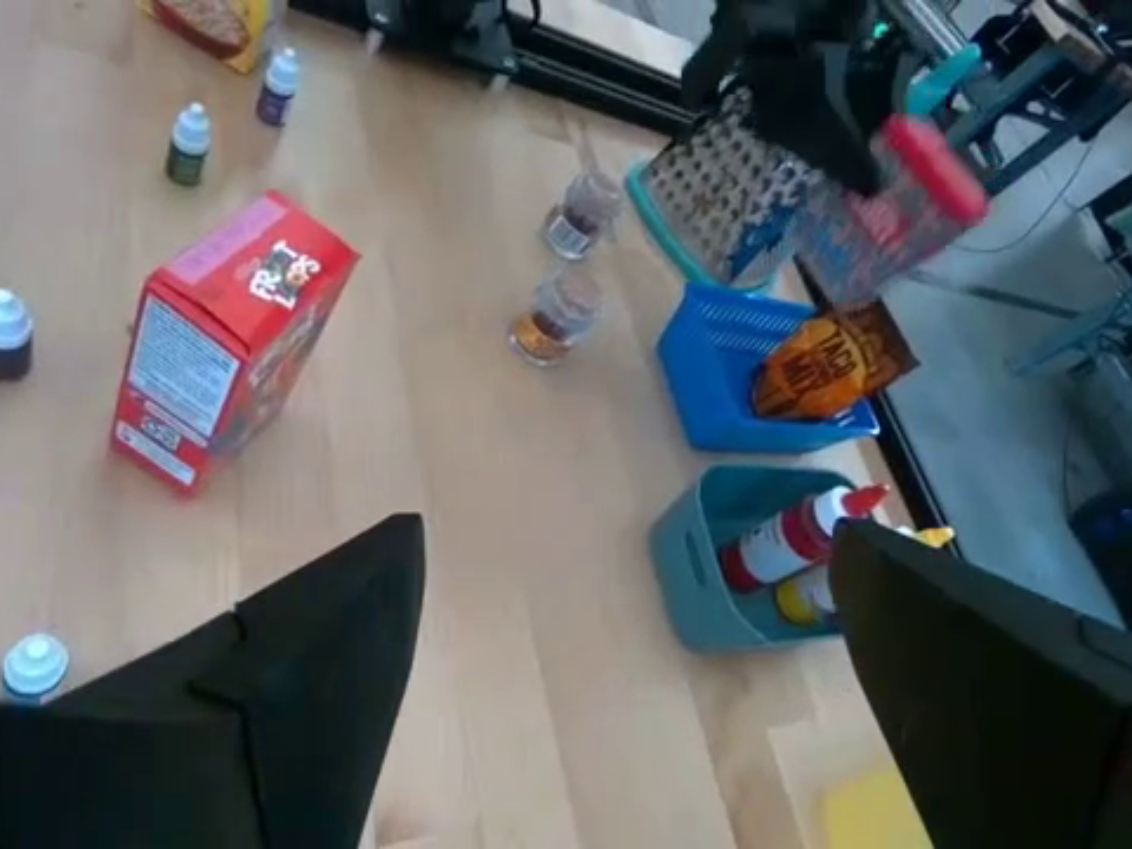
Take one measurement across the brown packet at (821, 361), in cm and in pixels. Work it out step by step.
Actual size ≈ 6.8 cm
Edge pixels: (801, 326), (848, 406)
Size in pixels = √((848 − 801)² + (406 − 326)²) = 93 px
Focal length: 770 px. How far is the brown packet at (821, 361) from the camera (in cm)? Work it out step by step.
Depth = focal length × actual size / size in pixels = 770 × 6.8 / 93 = 56.3 cm
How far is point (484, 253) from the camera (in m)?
0.525
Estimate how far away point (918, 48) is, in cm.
45.0
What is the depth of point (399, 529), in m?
0.098
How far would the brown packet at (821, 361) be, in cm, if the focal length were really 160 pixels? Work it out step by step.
Depth = focal length × actual size / size in pixels = 160 × 6.8 / 93 = 11.7 cm
